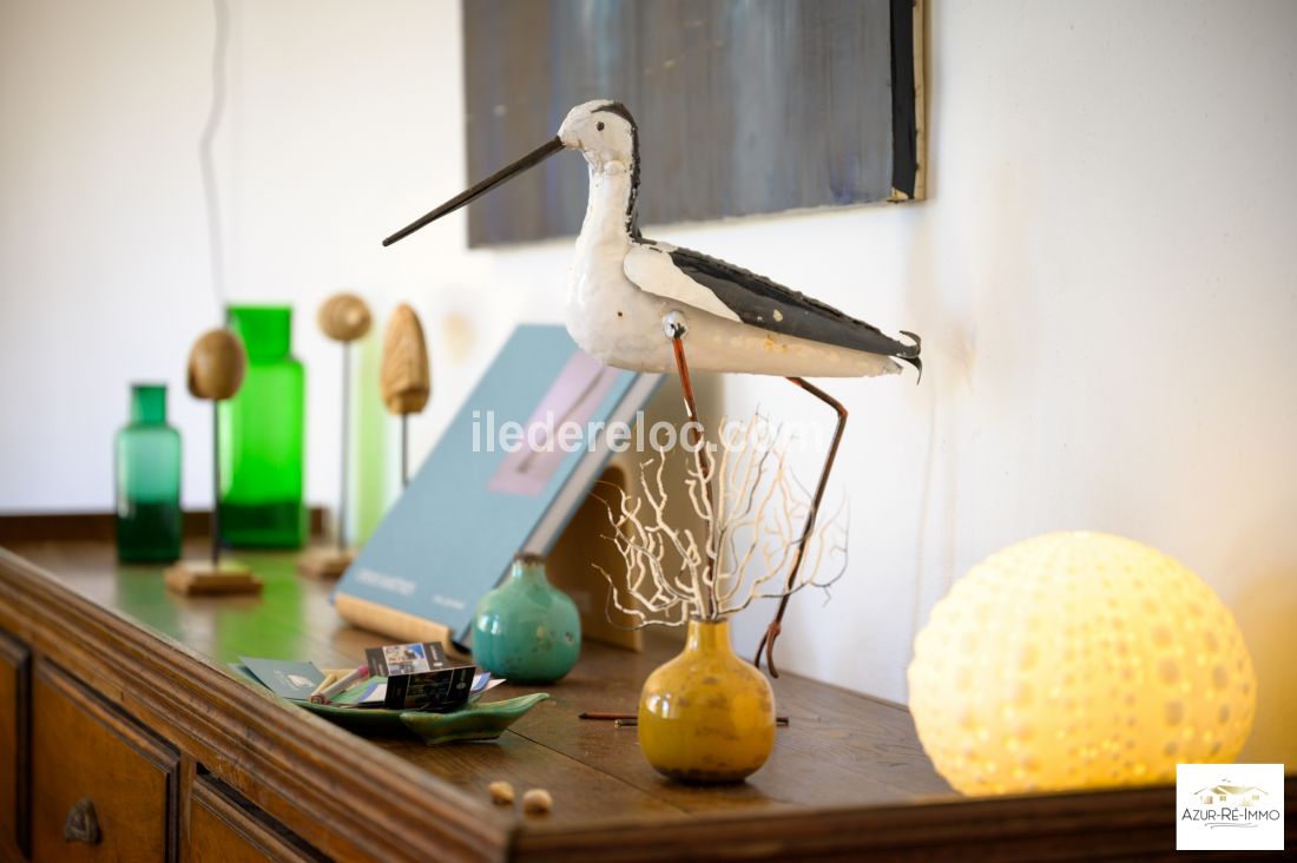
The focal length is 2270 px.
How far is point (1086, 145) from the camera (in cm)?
126.3
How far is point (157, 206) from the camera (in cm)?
237.9
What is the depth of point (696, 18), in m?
1.54
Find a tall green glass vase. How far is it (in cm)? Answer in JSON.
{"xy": [264, 436], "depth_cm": 211.6}
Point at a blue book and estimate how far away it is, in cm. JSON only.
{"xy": [492, 486], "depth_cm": 163.3}
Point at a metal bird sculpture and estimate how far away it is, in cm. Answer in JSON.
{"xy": [690, 298], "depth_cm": 128.0}
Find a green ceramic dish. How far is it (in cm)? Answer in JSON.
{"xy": [432, 723], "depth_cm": 122.8}
